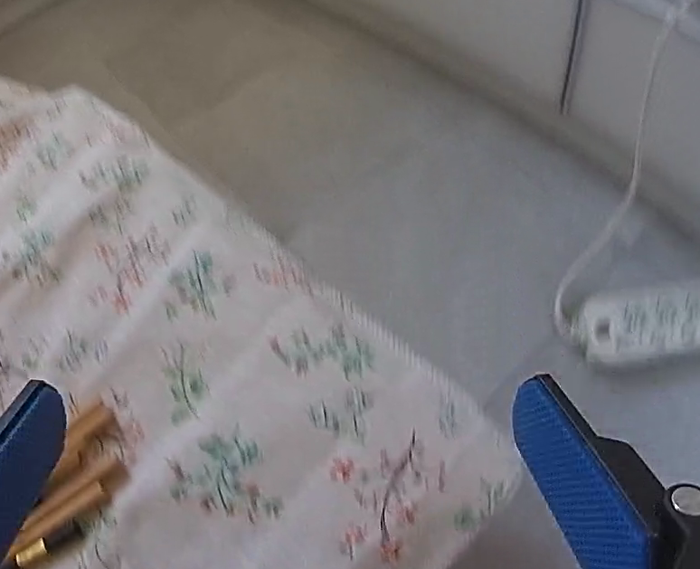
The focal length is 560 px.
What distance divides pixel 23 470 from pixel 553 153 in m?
0.719

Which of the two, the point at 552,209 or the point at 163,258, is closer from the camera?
the point at 163,258

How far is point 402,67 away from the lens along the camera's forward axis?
0.806m

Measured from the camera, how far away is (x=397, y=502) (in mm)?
236

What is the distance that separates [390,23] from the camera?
796 mm

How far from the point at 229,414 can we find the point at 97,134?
258mm

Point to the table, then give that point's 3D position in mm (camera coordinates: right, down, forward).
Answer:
(211, 357), at (-71, 39, 282)

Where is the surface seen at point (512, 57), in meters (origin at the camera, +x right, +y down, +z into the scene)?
(0.203, -0.269, 0.617)

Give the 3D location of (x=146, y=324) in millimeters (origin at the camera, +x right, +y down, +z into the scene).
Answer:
(-112, 24, 295)

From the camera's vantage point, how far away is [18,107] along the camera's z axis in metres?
0.426

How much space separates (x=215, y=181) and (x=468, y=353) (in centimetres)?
39.2

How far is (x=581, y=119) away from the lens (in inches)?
23.45

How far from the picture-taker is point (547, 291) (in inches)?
23.07

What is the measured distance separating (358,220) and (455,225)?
115mm

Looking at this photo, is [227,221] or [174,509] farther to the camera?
[227,221]

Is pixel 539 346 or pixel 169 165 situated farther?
pixel 539 346

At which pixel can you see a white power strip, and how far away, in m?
(663, 326), 0.515 m

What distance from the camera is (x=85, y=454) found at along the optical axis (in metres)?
0.257

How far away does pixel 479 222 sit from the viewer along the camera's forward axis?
0.642 m
